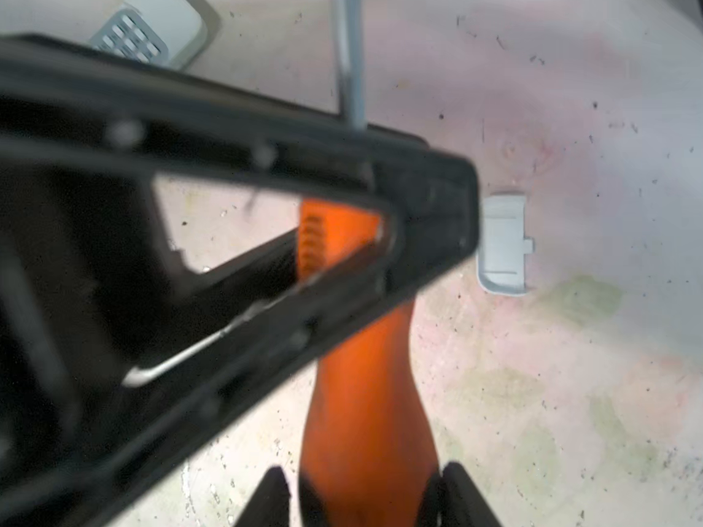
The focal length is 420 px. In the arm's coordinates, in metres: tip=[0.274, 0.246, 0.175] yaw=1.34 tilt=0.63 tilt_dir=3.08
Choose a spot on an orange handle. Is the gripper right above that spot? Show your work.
Orange handle: at (363, 424)
Spot straight below the gripper: (353, 486)
Offset right in the image: about 0.004 m
Offset up in the image: about 0.016 m
Image right, in the arm's axes = (cos(yaw), sin(yaw)) = (cos(1.34), sin(1.34)) = (0.229, 0.973)
Image up, in the arm's axes = (-sin(yaw), cos(yaw)) = (-0.973, 0.229)
Move = offset right * image right + offset up * image up = 0.004 * (0.229, 0.973) + 0.016 * (-0.973, 0.229) = (-0.015, 0.008) m
New position = tip + move = (0.274, 0.246) + (-0.015, 0.008) = (0.259, 0.254) m
Distance to move = sqrt((-0.015)^2 + 0.008^2) = 0.017 m
Lined up (within 0.02 m)? 0.017 < 0.02, so yes
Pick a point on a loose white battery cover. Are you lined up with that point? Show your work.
Loose white battery cover: at (502, 246)
Spot straight below the gripper: (353, 486)
Offset right in the image: about 0.073 m
Offset up in the image: about 0.076 m
Image right, in the arm's axes = (cos(yaw), sin(yaw)) = (cos(1.34), sin(1.34)) = (0.229, 0.973)
Image up, in the arm's axes = (-sin(yaw), cos(yaw)) = (-0.973, 0.229)
Move = offset right * image right + offset up * image up = 0.073 * (0.229, 0.973) + 0.076 * (-0.973, 0.229) = (-0.057, 0.088) m
New position = tip + move = (0.274, 0.246) + (-0.057, 0.088) = (0.217, 0.334) m
Distance to move = sqrt((-0.057)^2 + 0.088^2) = 0.105 m
Lined up (within 0.02 m)? 0.105 >= 0.02, so no
